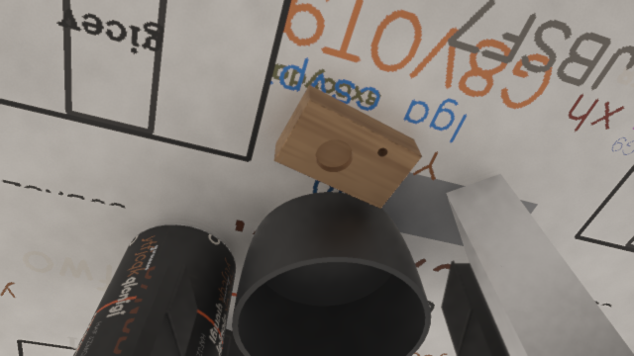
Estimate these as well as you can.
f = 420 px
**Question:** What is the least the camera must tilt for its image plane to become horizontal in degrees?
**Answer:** 33 deg.

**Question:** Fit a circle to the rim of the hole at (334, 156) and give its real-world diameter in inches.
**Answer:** 0.8 inches.

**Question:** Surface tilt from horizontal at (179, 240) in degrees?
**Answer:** 90 deg.

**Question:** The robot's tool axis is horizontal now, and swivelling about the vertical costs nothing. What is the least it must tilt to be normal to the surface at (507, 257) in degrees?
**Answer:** 0 deg.

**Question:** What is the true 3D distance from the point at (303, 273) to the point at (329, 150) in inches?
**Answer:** 4.2 inches.

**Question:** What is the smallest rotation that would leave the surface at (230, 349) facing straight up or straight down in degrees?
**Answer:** 90 deg.

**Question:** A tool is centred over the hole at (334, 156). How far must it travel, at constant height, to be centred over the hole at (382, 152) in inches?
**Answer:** 1.0 inches.

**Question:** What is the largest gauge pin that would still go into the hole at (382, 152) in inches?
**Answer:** 0.2 inches.

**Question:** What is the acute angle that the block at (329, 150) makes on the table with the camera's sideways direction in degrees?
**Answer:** 29 deg.

